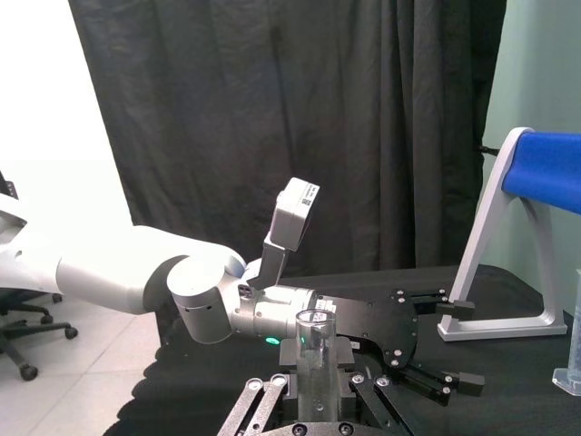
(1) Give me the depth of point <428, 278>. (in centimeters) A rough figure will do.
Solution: 66 cm
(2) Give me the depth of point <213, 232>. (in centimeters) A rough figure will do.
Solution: 132 cm
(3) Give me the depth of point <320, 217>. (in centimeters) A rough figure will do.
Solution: 122 cm
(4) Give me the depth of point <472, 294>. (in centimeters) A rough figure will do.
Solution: 60 cm
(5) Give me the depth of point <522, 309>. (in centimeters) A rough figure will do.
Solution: 54 cm
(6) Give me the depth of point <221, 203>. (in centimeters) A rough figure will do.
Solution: 128 cm
